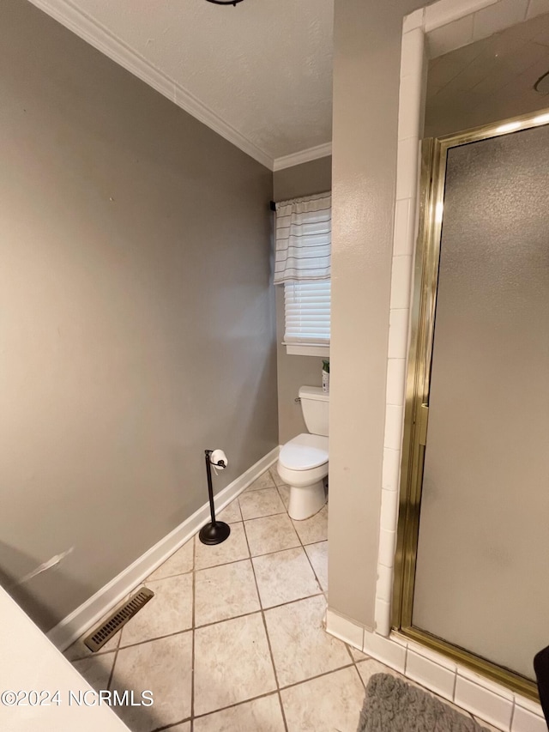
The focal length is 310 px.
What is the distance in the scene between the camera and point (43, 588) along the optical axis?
125 cm

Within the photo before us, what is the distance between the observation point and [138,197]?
146cm

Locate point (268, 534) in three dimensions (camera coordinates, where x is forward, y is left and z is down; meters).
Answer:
(1.92, 0.03, 1.05)

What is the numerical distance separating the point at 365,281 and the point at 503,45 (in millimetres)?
887

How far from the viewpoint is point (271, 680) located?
46.2 inches

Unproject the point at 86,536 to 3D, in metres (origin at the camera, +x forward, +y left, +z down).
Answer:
(1.38, 0.84, 0.76)

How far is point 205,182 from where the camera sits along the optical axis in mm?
1810

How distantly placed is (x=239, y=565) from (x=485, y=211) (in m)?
1.93

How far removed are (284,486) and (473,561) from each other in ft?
4.86

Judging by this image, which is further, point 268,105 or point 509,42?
point 268,105

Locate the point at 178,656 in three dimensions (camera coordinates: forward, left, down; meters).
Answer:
(1.26, 0.39, 1.19)

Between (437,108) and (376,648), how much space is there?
208 cm

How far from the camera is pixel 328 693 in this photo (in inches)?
44.5

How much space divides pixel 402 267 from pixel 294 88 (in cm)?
132

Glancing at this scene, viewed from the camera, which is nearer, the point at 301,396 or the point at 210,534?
the point at 210,534

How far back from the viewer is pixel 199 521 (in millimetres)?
1977

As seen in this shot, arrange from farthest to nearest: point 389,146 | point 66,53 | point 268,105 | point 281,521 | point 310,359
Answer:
point 310,359
point 281,521
point 268,105
point 66,53
point 389,146

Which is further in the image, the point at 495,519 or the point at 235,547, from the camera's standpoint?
the point at 235,547

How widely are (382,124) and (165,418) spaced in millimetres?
1576

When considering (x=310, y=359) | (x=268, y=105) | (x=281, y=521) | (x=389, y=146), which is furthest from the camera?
(x=310, y=359)

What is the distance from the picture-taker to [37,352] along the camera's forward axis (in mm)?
1177

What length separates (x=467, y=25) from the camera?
81 centimetres

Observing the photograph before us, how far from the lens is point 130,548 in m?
1.58
